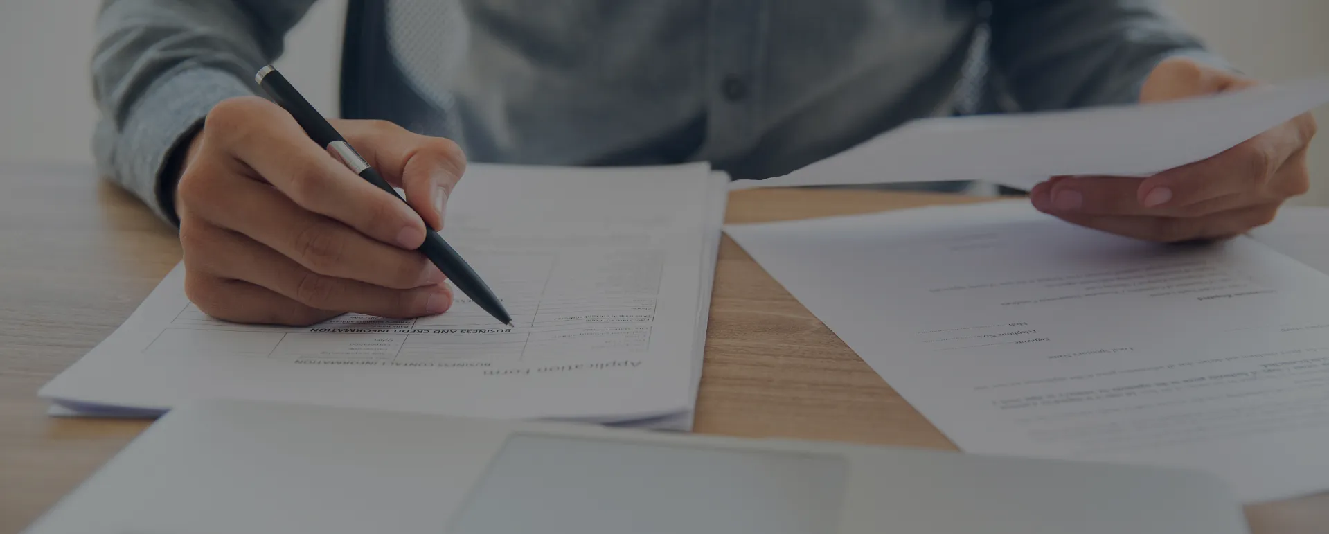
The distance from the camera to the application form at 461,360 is 40 centimetres.
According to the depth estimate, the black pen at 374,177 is 43 centimetres from the camera.
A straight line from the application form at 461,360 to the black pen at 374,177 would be 8 centimetres long.
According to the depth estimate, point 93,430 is 37 centimetres from the camera.
